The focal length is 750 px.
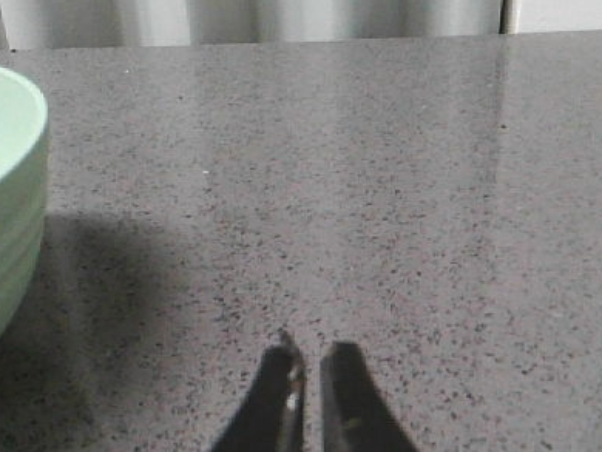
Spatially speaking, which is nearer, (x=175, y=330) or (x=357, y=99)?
(x=175, y=330)

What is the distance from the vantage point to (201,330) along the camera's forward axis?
0.310 m

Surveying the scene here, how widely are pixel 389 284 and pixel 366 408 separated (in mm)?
242

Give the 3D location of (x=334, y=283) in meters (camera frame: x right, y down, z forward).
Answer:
(0.015, 0.025, 0.336)

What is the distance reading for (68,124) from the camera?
50.7 centimetres

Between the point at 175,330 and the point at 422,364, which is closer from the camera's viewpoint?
the point at 422,364

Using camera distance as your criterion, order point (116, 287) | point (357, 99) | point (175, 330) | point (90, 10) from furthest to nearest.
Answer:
point (90, 10), point (357, 99), point (116, 287), point (175, 330)

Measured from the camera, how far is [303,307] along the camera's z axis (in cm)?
32.1

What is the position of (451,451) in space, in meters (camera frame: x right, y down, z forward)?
(0.049, 0.074, 0.252)

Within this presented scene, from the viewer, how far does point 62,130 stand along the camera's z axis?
49.7 cm

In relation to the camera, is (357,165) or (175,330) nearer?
(175,330)

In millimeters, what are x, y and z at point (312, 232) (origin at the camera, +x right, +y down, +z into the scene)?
(6, 3, 374)

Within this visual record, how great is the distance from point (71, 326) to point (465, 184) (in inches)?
8.54

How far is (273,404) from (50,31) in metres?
0.644

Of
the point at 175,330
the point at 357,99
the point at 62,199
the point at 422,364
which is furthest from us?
the point at 357,99

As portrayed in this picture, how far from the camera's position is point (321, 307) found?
321 mm

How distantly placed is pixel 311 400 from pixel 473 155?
36.3 centimetres

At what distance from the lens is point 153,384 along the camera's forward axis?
28.4 centimetres

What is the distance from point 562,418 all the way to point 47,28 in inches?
22.24

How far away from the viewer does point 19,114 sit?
296 millimetres

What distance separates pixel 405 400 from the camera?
0.893 ft

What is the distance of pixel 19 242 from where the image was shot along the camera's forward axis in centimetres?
24.2
